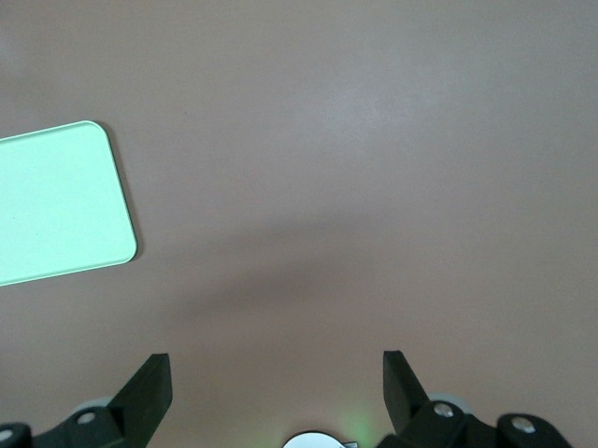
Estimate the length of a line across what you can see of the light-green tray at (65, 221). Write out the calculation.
Real size ~ 27.0 cm
Edge pixels: (43, 130), (69, 272)
Apparent size = sqrt((69 - 43)**2 + (272 - 130)**2) = 144 px
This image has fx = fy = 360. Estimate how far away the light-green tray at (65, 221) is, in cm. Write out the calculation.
Distance from the camera = focal length * real size / apparent size = 360 * 27.0 / 144 = 67.5 cm
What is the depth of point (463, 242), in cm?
64.5
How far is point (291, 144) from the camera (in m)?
0.632
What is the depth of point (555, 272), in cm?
64.5
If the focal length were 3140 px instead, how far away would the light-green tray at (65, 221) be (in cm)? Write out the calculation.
Distance from the camera = focal length * real size / apparent size = 3140 * 27.0 / 144 = 588.8 cm
